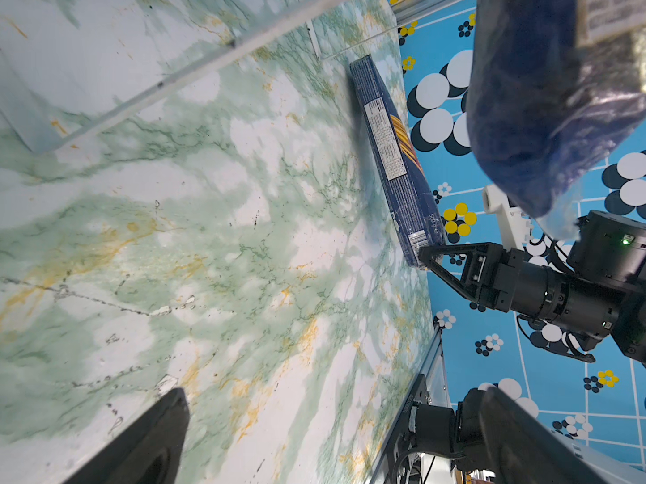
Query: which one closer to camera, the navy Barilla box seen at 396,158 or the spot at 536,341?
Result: The navy Barilla box seen at 396,158
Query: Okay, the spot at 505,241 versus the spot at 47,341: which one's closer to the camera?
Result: The spot at 47,341
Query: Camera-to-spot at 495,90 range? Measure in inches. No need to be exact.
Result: 3 inches
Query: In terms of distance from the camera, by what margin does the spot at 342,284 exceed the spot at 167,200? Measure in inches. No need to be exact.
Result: 7 inches
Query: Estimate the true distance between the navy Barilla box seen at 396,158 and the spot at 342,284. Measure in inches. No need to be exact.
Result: 6 inches
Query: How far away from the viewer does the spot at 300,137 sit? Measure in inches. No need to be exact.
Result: 11 inches
